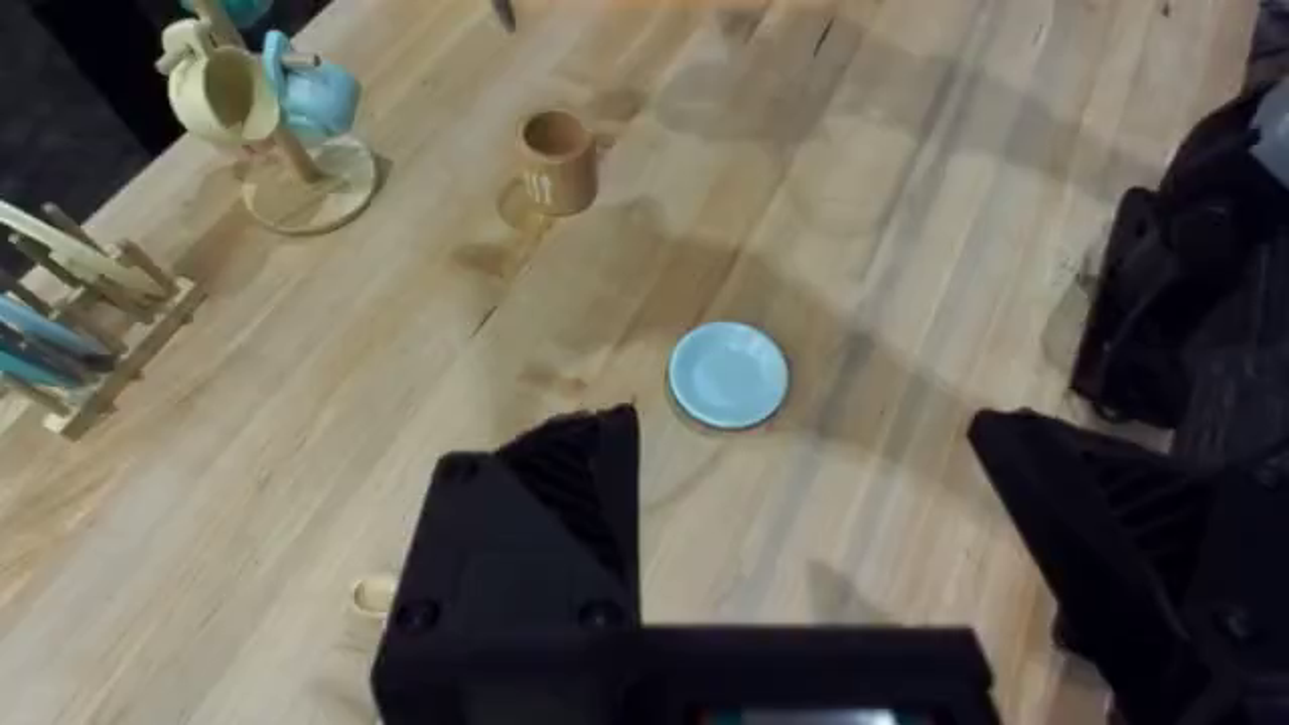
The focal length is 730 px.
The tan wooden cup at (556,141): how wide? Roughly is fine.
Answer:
Best guess: 0.06 meters.
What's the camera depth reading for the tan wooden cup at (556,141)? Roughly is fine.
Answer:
The camera is 0.55 meters from the tan wooden cup at (556,141).
